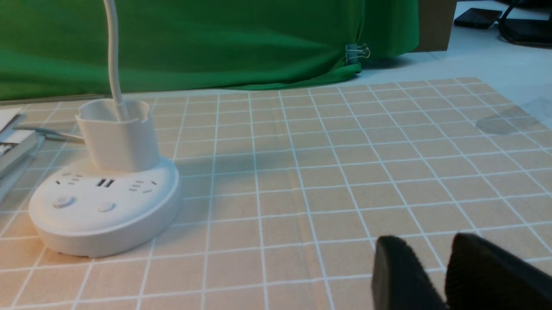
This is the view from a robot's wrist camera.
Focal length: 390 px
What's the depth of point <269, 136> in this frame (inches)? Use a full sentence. In this image, the depth of point <269, 136> is roughly 20 inches.
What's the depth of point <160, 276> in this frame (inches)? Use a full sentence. In this image, the depth of point <160, 276> is roughly 13 inches.
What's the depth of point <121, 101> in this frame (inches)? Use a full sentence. In this image, the depth of point <121, 101> is roughly 15 inches.
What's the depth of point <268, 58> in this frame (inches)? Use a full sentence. In this image, the depth of point <268, 58> is roughly 25 inches.
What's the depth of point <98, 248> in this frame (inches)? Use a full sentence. In this image, the depth of point <98, 248> is roughly 13 inches.
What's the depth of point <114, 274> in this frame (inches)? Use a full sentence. In this image, the depth of point <114, 274> is roughly 13 inches.
